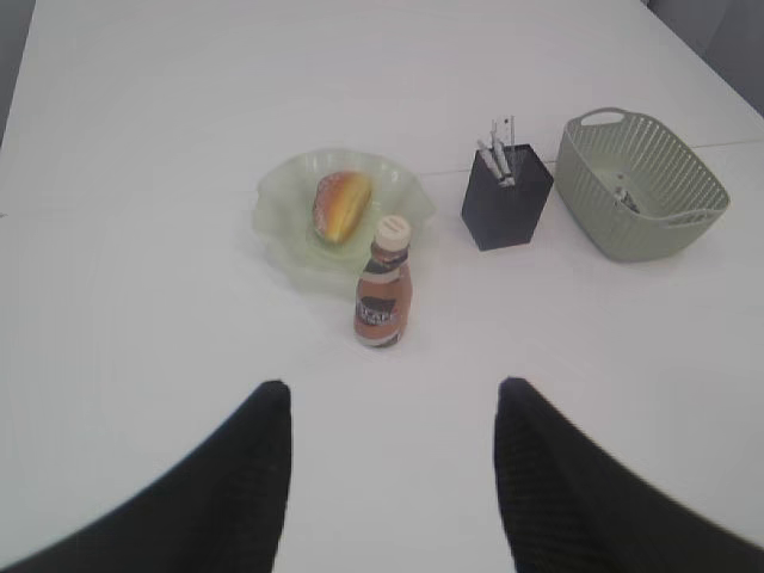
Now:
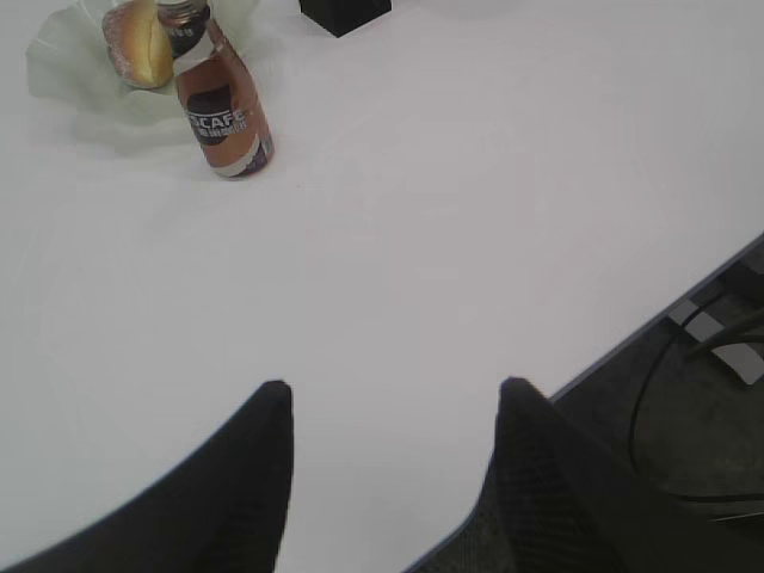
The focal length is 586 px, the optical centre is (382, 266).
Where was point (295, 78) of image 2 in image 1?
[438, 274]
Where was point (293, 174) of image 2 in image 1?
[410, 362]
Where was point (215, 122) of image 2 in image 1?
[375, 315]
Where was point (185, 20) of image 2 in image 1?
[388, 259]
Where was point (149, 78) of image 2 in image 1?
[335, 239]
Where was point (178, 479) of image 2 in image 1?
on the gripper
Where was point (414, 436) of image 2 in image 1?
out of view
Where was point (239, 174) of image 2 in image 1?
[371, 346]
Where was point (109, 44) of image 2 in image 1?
[316, 204]
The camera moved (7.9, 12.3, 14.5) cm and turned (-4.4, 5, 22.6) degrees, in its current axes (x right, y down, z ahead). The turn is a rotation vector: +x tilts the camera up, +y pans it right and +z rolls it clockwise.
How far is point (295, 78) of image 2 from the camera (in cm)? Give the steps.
Match in image 1: (438, 274)
Lens distortion: small
With the camera's turn undone = (438, 274) rotated by (4.4, -5, -22.6) degrees = (378, 218)
Shift in y = 218 − 78 = 140 px
Pixels from centre = 218 − 266 = -48 px
Depth = (focal length × move down − pixels from centre × move ahead) / shift = (586 × 12.3 − (-48) × 14.5) / 140 = (7207.8 − (-696)) / 140 = 7903.8 / 140 = 56.5 cm
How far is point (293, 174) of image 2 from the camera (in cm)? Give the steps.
Match in image 1: (410, 362)
Lens distortion: small
With the camera's turn undone = (410, 362) rotated by (4.4, -5, -22.6) degrees = (386, 309)
Shift in y = 309 − 174 = 135 px
Pixels from centre = 309 − 266 = 43 px
Depth = (focal length × move down − pixels from centre × move ahead) / shift = (586 × 12.3 − 43 × 14.5) / 135 = (7207.8 − 623.5) / 135 = 6584.3 / 135 = 48.8 cm
